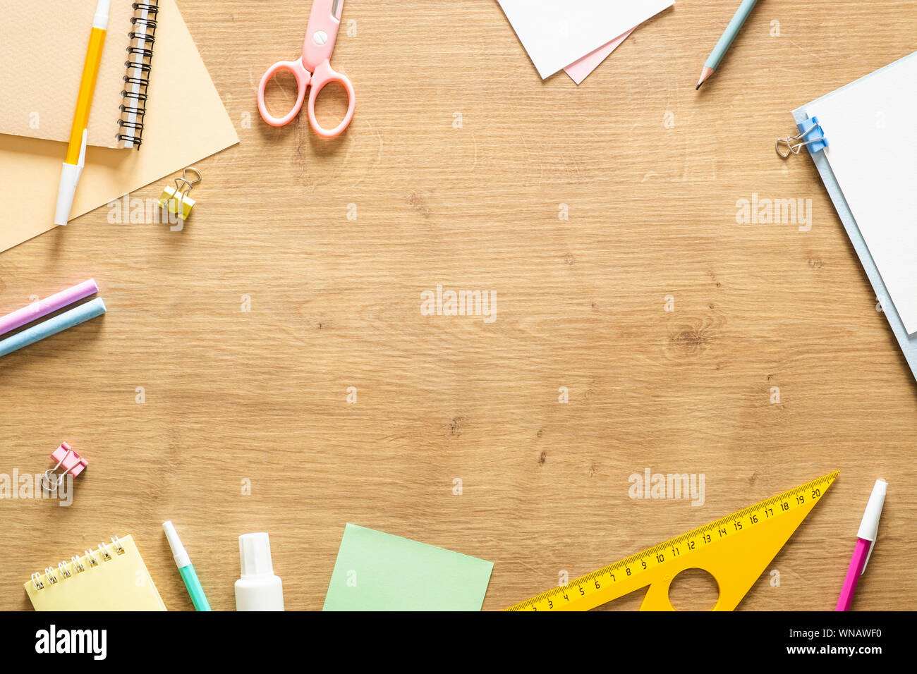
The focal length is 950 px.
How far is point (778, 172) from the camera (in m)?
0.574
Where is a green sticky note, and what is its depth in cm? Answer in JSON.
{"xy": [403, 575], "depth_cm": 56.3}
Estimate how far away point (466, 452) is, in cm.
56.9
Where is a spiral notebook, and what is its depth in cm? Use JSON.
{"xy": [97, 581], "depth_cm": 55.4}
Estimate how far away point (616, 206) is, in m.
0.571
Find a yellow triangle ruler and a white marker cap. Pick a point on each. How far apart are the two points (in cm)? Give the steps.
Yellow triangle ruler: at (697, 550), depth ~ 56.8 cm
White marker cap: at (70, 183), depth ~ 55.3 cm
Gap across the image ~ 42.9 cm
Depth gap = 56.8 - 55.3 = 1.5 cm
Total distance = sqrt(gap across the image**2 + depth gap**2) = sqrt(42.9**2 + 1.5**2) = 42.9 cm
